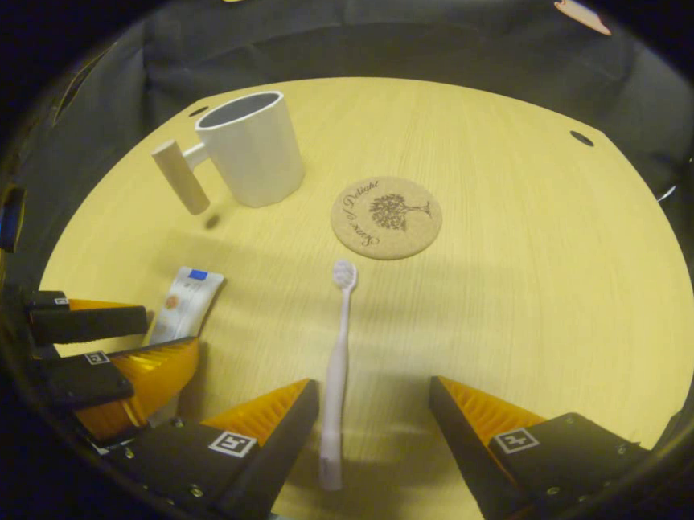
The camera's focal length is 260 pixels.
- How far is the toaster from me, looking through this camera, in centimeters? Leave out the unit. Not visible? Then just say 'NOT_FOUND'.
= NOT_FOUND
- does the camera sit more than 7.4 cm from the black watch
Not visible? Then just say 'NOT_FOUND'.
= NOT_FOUND
- Find the distance between the pale wood desktop seen at (544, 307) and the camera. (Unit: centimeters) Leave out the unit. Not visible? Then just say 'NOT_FOUND'.
= 15.6
- Is the cork coaster less than 54 cm away from where the picture was taken? Not visible? Then just say 'NOT_FOUND'.
= yes
- What's the depth to the toothbrush, in centimeters? Leave out the unit. Not visible? Then just say 'NOT_FOUND'.
= 15.8
